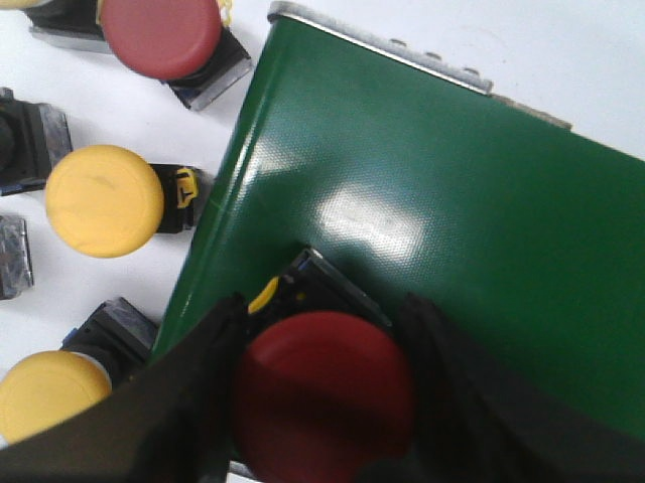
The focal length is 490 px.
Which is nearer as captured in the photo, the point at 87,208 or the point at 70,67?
the point at 87,208

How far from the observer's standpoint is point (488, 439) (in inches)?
2.92

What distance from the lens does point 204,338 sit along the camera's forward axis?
10.0 centimetres

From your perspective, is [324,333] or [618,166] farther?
[618,166]

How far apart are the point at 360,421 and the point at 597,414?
0.126 meters

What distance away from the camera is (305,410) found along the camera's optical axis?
0.099 metres

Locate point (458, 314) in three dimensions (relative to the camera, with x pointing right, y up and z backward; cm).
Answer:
(4.8, -3.4, -17.6)

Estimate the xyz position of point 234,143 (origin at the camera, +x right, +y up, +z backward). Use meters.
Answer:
(-0.031, 0.027, -0.174)

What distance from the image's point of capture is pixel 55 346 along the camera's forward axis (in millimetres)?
239

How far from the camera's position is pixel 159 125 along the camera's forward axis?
0.771ft

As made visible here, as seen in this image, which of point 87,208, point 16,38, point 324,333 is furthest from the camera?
point 16,38

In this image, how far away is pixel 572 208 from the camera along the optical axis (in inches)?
6.92

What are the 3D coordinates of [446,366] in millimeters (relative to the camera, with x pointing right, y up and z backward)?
(23, -27, -92)

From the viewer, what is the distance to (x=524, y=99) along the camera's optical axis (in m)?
0.244

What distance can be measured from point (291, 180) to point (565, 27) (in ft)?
0.553

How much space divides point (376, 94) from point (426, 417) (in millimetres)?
109

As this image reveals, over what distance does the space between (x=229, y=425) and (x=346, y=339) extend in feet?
0.101

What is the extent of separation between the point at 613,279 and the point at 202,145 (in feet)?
0.593

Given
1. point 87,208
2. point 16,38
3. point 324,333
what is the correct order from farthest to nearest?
point 16,38, point 87,208, point 324,333

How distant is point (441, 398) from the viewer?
0.304 ft

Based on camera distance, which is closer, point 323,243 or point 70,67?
point 323,243

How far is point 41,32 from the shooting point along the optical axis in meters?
0.208
